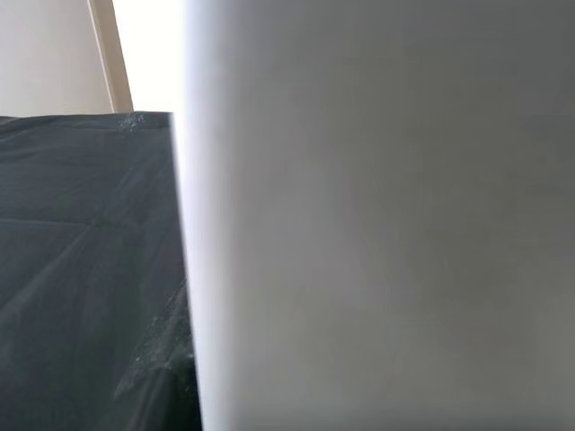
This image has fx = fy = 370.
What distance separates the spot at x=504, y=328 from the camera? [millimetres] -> 64
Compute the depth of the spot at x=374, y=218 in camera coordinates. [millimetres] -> 63
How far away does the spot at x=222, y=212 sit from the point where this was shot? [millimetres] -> 72
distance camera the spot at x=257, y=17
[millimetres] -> 62
